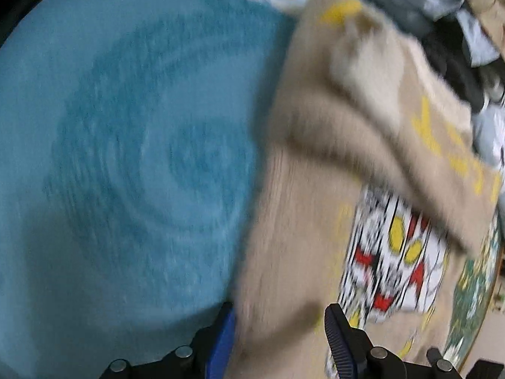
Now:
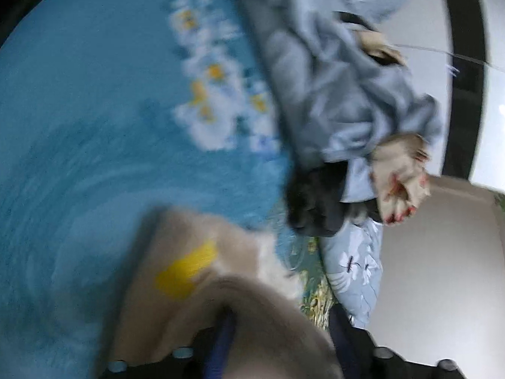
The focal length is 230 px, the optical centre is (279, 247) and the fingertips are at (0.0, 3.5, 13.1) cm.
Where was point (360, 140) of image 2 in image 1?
out of view
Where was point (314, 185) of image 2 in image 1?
[437, 47]
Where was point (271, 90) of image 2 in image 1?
out of view
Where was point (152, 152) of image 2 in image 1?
[238, 26]
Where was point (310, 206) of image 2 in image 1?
[443, 71]
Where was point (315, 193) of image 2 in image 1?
[442, 54]
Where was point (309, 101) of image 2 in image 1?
out of view
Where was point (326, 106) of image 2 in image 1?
out of view
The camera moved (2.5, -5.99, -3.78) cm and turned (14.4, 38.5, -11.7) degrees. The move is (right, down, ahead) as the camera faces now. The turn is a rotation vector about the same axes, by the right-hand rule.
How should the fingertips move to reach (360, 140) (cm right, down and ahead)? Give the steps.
In image 1: out of view, so can't triangulate
Depth by eye ~ 27.0 cm
Right of the camera ~ 10.8 cm
Down from the camera ~ -14.3 cm
Offset = (right, down, depth) - fingertips = (10.8, -14.3, 27.0) - (0.0, 3.5, 13.1) = (10.8, -17.8, 13.9) cm
Would closing now pinch that exact spot? no
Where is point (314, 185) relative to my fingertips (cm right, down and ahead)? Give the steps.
In image 1: (437, 47)
Lens distortion: too large to triangulate
Depth by eye ~ 32.0 cm
Right of the camera ~ 5.1 cm
Down from the camera ~ -8.9 cm
Offset = (right, down, depth) - fingertips = (5.1, -8.9, 32.0) - (0.0, 3.5, 13.1) = (5.1, -12.4, 18.9) cm
Would closing now pinch that exact spot? no
